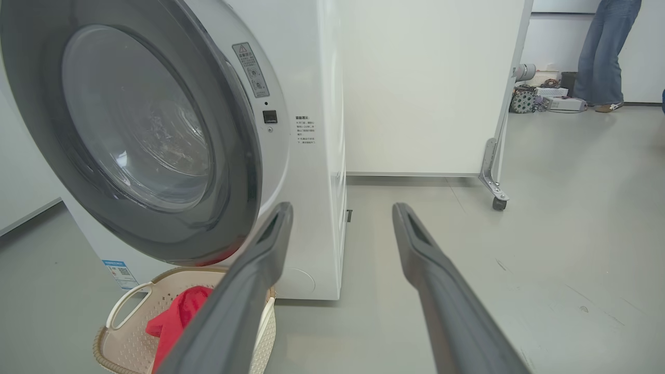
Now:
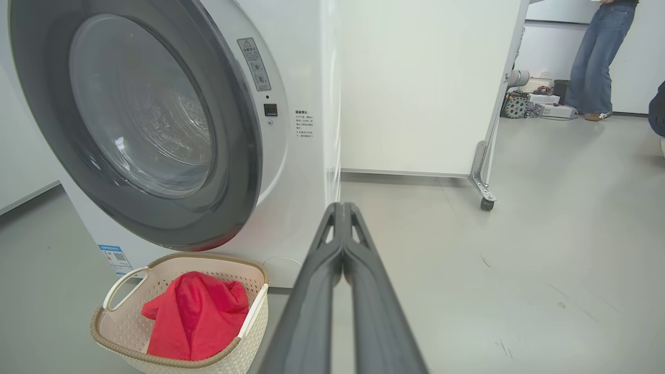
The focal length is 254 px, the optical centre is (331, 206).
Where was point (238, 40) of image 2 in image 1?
[233, 46]
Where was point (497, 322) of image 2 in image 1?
[517, 330]
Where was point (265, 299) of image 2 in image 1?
[272, 313]
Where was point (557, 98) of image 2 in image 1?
[565, 91]
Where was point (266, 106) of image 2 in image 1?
[265, 113]
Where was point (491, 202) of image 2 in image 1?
[504, 202]
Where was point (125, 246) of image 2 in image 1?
[129, 261]
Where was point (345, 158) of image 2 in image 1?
[349, 162]
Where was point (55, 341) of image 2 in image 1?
[62, 359]
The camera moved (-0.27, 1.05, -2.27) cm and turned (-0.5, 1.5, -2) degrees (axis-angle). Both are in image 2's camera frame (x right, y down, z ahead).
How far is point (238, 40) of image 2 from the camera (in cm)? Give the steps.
In image 1: (233, 46)
Lens distortion: small
With the camera's turn undone = (233, 46) rotated by (0.5, -1.5, 2) degrees = (231, 38)
Parallax in x = 231 - 238 = -7 px, too small to triangulate
Depth ≈ 39.2 cm
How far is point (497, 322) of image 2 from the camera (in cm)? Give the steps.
In image 1: (517, 330)
Lens distortion: small
With the camera's turn undone = (517, 330) rotated by (0.5, -1.5, 2) degrees = (502, 331)
Parallax in y = 331 - 322 = 9 px, too small to triangulate
Depth ≈ 58.6 cm
